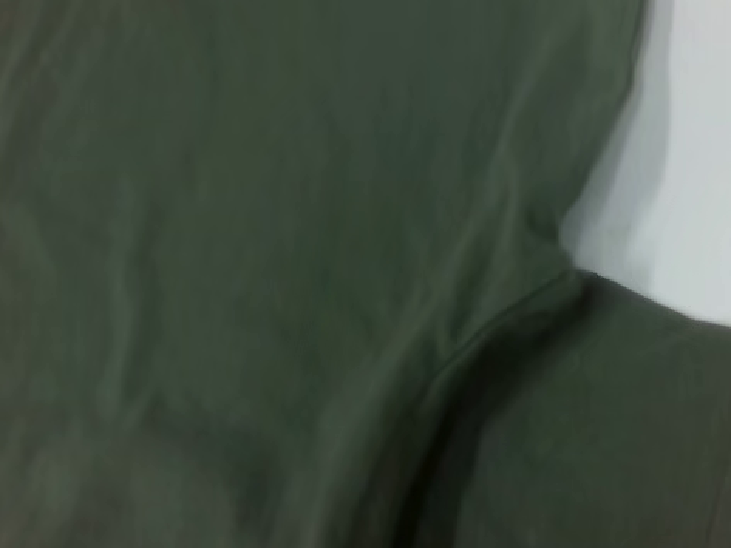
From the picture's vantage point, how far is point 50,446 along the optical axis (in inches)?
11.65

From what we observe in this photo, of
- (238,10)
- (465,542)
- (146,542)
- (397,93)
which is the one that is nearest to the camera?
(465,542)

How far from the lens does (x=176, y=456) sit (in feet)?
0.900

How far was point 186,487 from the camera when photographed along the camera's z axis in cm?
26.8

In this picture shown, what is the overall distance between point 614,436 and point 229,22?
216 mm

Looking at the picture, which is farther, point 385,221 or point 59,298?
point 59,298

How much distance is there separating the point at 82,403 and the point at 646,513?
17.4 cm

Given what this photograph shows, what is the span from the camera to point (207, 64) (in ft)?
1.143

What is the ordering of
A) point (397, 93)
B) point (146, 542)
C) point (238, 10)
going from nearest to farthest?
point (146, 542)
point (397, 93)
point (238, 10)

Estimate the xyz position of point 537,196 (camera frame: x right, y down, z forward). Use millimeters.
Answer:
(48, -22, 260)

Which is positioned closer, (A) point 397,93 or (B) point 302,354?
(B) point 302,354

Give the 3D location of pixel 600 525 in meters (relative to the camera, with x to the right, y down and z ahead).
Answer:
(0.055, 0.059, 0.220)

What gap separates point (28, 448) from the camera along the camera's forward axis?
299mm

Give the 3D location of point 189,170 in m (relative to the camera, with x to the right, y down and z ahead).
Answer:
(-0.061, -0.036, 0.326)

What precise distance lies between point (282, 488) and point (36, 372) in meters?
0.106

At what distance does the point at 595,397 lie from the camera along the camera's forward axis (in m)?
0.234

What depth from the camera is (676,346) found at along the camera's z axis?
233 mm

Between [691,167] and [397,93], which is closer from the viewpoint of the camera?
[691,167]

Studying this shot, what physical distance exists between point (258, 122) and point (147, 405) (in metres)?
0.104

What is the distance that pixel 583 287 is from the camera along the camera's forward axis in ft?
0.809

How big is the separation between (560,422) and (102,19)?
10.21 inches

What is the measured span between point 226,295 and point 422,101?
8.8cm

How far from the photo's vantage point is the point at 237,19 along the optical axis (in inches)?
13.92
